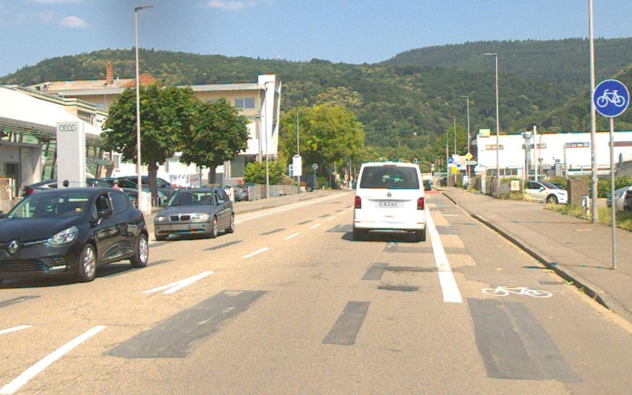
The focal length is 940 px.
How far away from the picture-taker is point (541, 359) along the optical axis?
28.4ft

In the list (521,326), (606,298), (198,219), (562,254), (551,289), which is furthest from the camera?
(198,219)

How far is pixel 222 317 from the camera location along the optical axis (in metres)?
10.7

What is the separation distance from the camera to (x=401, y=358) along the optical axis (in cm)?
848

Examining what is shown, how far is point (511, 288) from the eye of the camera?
14150 mm

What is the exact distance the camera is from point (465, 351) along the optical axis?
8.88 metres

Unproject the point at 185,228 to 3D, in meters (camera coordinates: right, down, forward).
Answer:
(-3.68, 0.83, 26.56)

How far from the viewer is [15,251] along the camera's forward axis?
46.4ft

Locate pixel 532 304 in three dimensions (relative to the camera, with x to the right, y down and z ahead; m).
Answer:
(2.88, 1.36, 12.54)

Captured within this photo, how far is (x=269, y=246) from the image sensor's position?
22194mm

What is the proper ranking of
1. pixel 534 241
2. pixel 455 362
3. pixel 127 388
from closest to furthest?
pixel 127 388, pixel 455 362, pixel 534 241

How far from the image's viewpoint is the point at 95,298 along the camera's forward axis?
41.1ft

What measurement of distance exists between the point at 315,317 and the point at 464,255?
9619 millimetres

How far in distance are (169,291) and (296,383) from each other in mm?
6080

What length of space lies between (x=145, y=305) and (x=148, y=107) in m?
35.5

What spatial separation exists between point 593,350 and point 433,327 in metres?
1.82

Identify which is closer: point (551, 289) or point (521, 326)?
point (521, 326)

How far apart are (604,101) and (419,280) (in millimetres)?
4314

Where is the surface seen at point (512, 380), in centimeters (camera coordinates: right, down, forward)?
(159, 141, 764)

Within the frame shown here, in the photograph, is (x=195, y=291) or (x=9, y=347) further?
(x=195, y=291)

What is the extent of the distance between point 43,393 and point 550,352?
4734 millimetres

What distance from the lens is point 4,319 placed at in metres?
10.7

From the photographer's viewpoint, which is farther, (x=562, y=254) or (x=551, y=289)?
(x=562, y=254)
